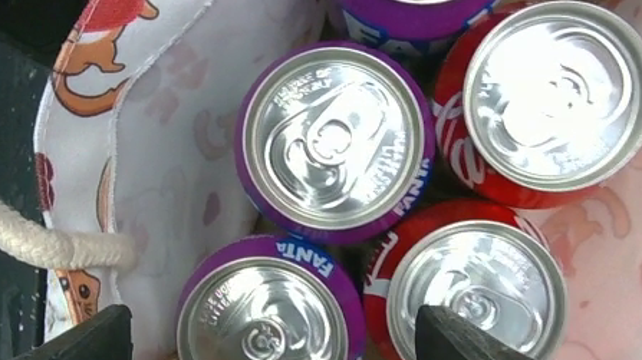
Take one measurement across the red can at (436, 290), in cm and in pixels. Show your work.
Actual span ≈ 5.9 cm
Edge pixels: (364, 303), (558, 269)
Apparent span = √((558 − 364)² + (303 − 269)²) = 197 px
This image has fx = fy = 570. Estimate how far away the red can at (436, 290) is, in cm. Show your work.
Distance = focal length × actual span ÷ apparent span = 570 × 5.9 ÷ 197 = 17.1 cm
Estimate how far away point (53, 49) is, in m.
0.154
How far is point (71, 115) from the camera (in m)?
0.153
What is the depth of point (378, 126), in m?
0.168
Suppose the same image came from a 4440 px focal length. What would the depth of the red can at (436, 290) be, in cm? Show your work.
Distance = focal length × actual span ÷ apparent span = 4440 × 5.9 ÷ 197 = 133.0 cm
